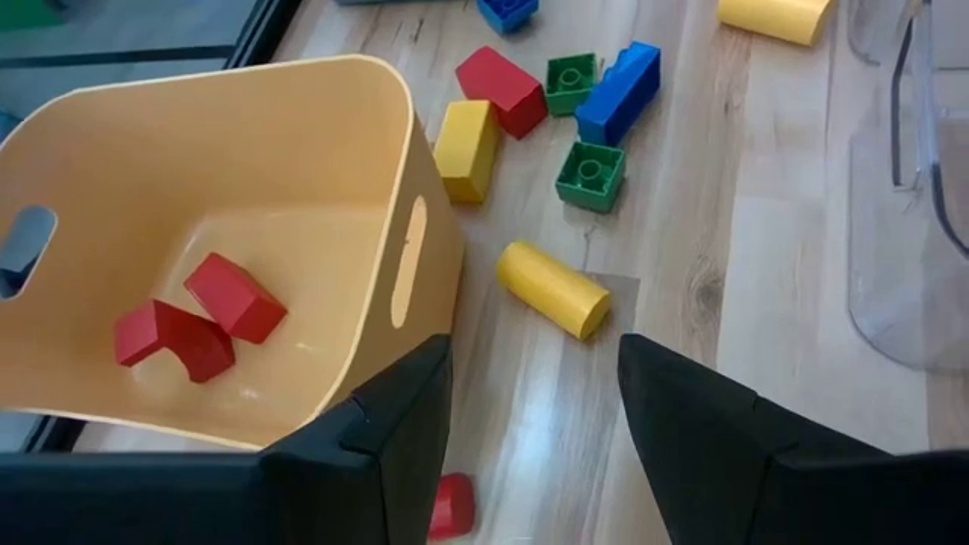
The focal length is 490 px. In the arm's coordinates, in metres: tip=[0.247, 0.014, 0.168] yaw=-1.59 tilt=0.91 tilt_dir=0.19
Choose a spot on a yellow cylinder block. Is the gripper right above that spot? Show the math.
Yellow cylinder block: pixel (553, 291)
Spot straight below the gripper: (595, 474)
Offset right in the picture ≈ -0.010 m
Offset up in the picture ≈ 0.088 m
Picture right, in the arm's axes = (cos(yaw), sin(yaw)) = (cos(-1.59), sin(-1.59)) = (-0.019, -1.000)
Picture up, in the arm's axes = (-sin(yaw), cos(yaw)) = (1.000, -0.019)
Move = offset right · picture right + offset up · picture up = -0.010 · (-0.019, -1.000) + 0.088 · (1.000, -0.019) = (0.088, 0.008) m
Target = tip + move = (0.247, 0.014) + (0.088, 0.008) = (0.335, 0.022) m
Length of the move = √(0.088² + 0.008²) = 0.088 m
Lined up (within 0.02 m)? 0.088 ≥ 0.02, so no
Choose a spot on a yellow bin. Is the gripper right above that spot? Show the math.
Yellow bin: pixel (303, 180)
Spot straight below the gripper: (595, 474)
Offset right in the picture ≈ -0.170 m
Offset up in the picture ≈ 0.186 m
Picture right, in the arm's axes = (cos(yaw), sin(yaw)) = (cos(-1.59), sin(-1.59)) = (-0.019, -1.000)
Picture up, in the arm's axes = (-sin(yaw), cos(yaw)) = (1.000, -0.019)
Move = offset right · picture right + offset up · picture up = -0.170 · (-0.019, -1.000) + 0.186 · (1.000, -0.019) = (0.189, 0.166) m
Target = tip + move = (0.247, 0.014) + (0.189, 0.166) = (0.436, 0.180) m
Length of the move = √(0.189² + 0.166²) = 0.252 m
Lined up (within 0.02 m)? 0.252 ≥ 0.02, so no
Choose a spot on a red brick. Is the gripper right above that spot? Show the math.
Red brick: pixel (503, 91)
Spot straight below the gripper: (595, 474)
Offset right in the picture ≈ -0.030 m
Offset up in the picture ≈ 0.231 m
Picture right, in the arm's axes = (cos(yaw), sin(yaw)) = (cos(-1.59), sin(-1.59)) = (-0.019, -1.000)
Picture up, in the arm's axes = (-sin(yaw), cos(yaw)) = (1.000, -0.019)
Move = offset right · picture right + offset up · picture up = -0.030 · (-0.019, -1.000) + 0.231 · (1.000, -0.019) = (0.232, 0.026) m
Target = tip + move = (0.247, 0.014) + (0.232, 0.026) = (0.479, 0.040) m
Length of the move = √(0.232² + 0.026²) = 0.233 m
Lined up (within 0.02 m)? 0.233 ≥ 0.02, so no
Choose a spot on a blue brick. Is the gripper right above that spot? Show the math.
Blue brick: pixel (620, 91)
Spot straight below the gripper: (595, 474)
Offset right in the picture ≈ 0.042 m
Offset up in the picture ≈ 0.207 m
Picture right, in the arm's axes = (cos(yaw), sin(yaw)) = (cos(-1.59), sin(-1.59)) = (-0.019, -1.000)
Picture up, in the arm's axes = (-sin(yaw), cos(yaw)) = (1.000, -0.019)
Move = offset right · picture right + offset up · picture up = 0.042 · (-0.019, -1.000) + 0.207 · (1.000, -0.019) = (0.206, -0.046) m
Target = tip + move = (0.247, 0.014) + (0.206, -0.046) = (0.453, -0.032) m
Length of the move = √(0.206² + (-0.046)²) = 0.211 m
Lined up (within 0.02 m)? 0.211 ≥ 0.02, so no
